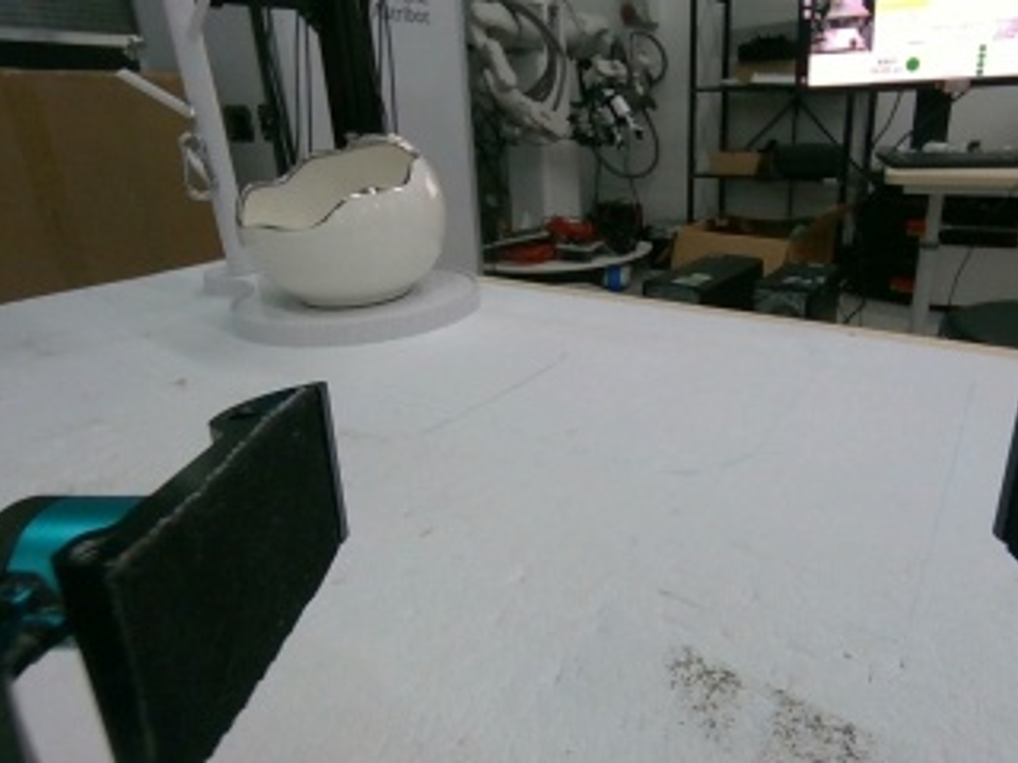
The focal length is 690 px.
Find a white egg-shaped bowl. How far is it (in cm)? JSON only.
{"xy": [345, 220], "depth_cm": 40.1}
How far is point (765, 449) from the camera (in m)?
0.280
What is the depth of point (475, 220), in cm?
247.4
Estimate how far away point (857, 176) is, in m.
2.951
